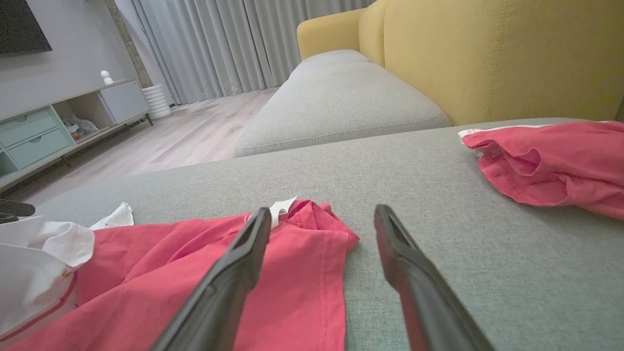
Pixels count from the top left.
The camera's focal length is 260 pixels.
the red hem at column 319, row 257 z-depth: 0.18 m
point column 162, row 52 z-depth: 3.54 m
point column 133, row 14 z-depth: 3.27 m
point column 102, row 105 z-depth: 2.31 m
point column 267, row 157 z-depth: 0.43 m
